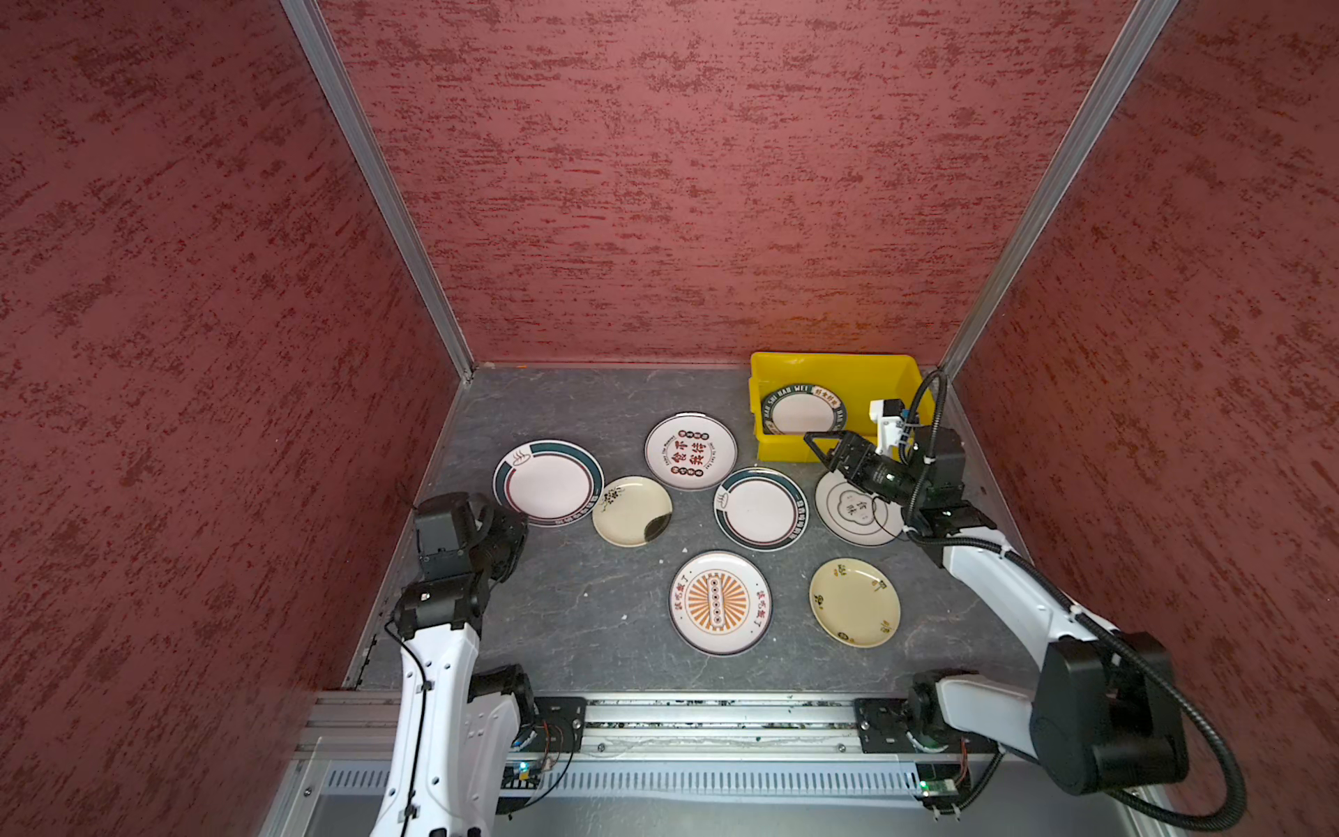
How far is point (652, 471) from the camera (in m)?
1.030
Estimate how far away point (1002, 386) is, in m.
1.088
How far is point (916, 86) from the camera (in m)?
0.806
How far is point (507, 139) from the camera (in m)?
0.869
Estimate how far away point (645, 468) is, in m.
1.042
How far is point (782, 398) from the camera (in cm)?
115.7
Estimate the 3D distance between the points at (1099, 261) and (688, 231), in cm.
70.8
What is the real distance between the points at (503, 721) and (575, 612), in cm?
25.9
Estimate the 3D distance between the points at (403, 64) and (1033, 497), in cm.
134.2
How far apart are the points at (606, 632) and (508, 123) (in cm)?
86.8
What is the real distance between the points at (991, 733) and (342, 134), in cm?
125.3
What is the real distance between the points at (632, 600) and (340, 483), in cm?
52.1
